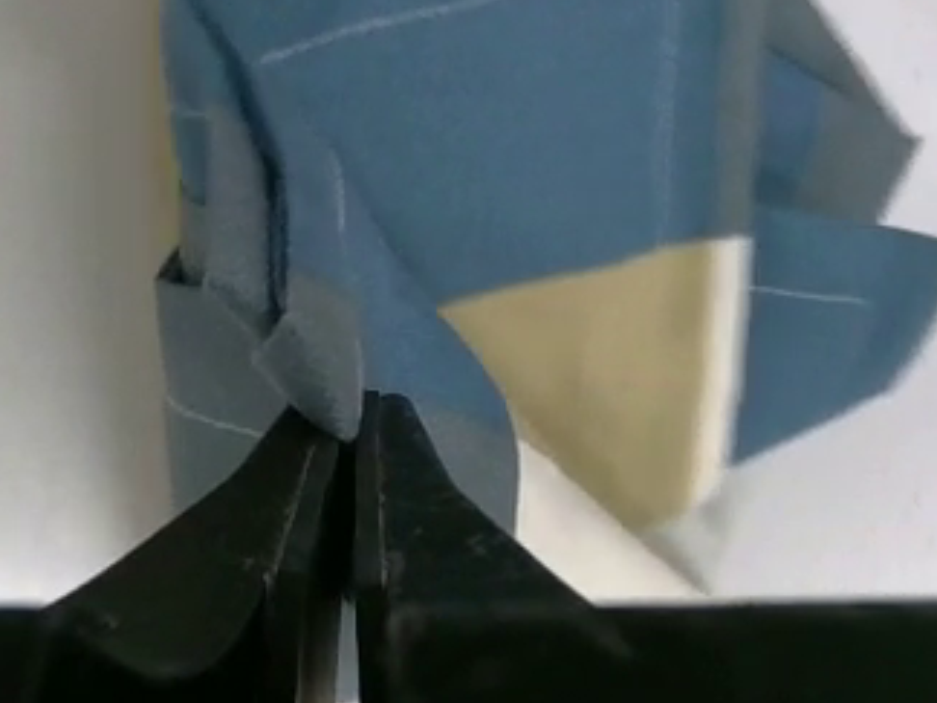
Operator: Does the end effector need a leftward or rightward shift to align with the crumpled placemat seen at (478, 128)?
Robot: right
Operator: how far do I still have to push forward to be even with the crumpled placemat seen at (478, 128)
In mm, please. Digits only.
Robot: 66
